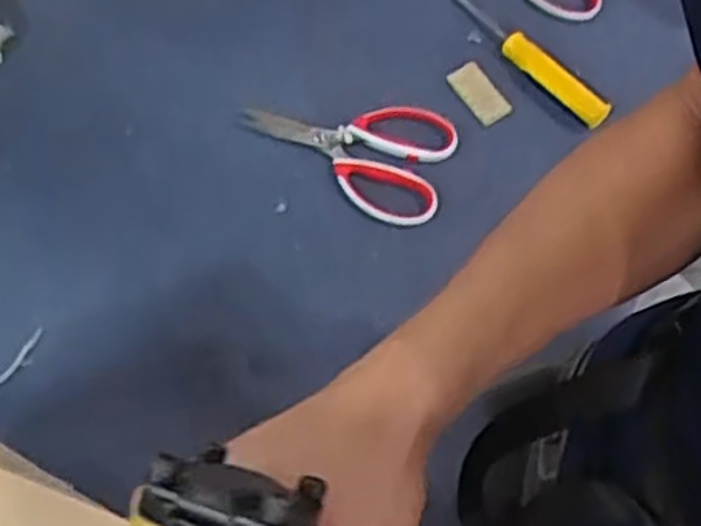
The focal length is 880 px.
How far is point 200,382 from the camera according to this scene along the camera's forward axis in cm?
70.0

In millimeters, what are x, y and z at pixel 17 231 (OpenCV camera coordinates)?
(-276, -26, 736)

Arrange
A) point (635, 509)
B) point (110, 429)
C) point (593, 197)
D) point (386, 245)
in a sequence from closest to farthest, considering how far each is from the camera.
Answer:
point (593, 197)
point (635, 509)
point (110, 429)
point (386, 245)

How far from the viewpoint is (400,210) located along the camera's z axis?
74.4 centimetres

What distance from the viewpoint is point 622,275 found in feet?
1.226

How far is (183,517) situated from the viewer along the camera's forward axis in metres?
0.212

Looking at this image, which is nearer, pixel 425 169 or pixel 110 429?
pixel 110 429

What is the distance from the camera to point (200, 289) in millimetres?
720

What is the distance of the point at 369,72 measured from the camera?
80.5 cm

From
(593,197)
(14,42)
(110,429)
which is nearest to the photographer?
(593,197)

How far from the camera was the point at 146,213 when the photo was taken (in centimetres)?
74.1

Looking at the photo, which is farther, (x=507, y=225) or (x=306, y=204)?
(x=306, y=204)

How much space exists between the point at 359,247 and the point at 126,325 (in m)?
0.199

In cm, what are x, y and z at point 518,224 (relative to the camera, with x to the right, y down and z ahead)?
(7.1, -1.6, 36.8)

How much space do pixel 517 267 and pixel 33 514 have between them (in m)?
0.379

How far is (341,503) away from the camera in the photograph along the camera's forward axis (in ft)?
0.871

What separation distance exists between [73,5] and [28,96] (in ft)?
0.402

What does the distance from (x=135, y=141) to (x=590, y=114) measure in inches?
15.78

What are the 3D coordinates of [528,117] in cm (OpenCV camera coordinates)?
(15.7, -12.9, 77.1)

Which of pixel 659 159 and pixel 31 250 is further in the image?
pixel 31 250

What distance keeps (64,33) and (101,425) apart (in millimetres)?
392

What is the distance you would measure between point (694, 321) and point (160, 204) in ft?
1.509

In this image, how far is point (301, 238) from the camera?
0.735 metres
